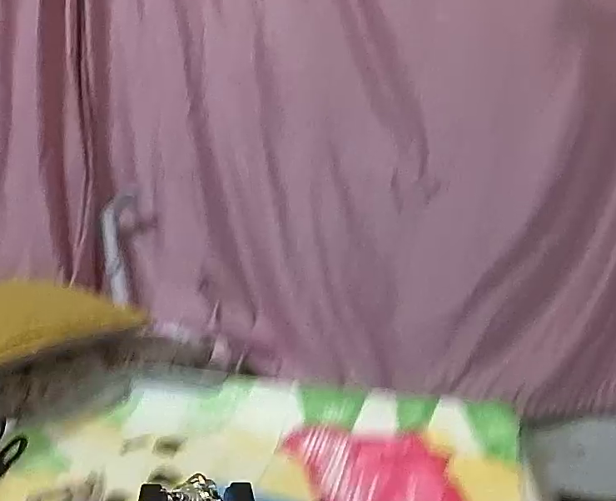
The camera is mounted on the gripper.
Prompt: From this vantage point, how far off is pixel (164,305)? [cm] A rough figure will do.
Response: 147

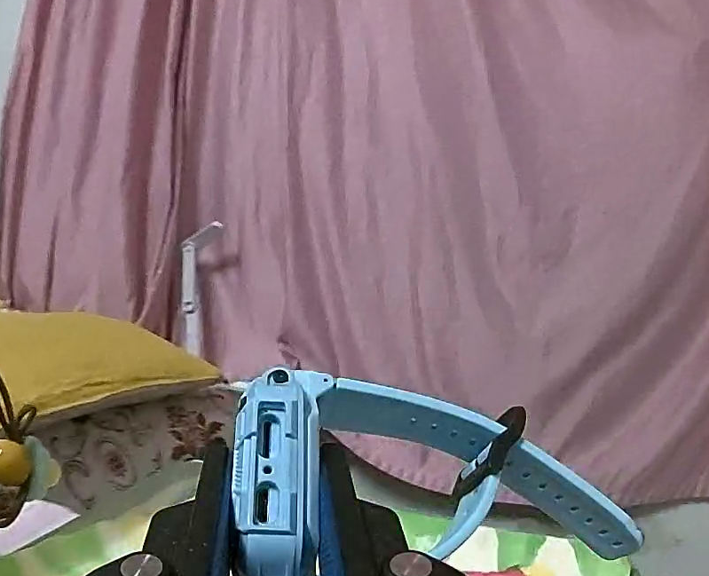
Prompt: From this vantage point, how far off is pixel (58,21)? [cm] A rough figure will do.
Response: 151

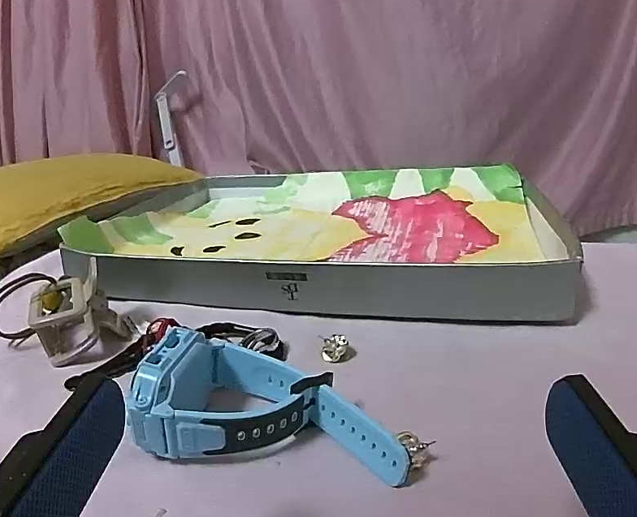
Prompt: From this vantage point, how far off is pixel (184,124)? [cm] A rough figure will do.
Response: 156

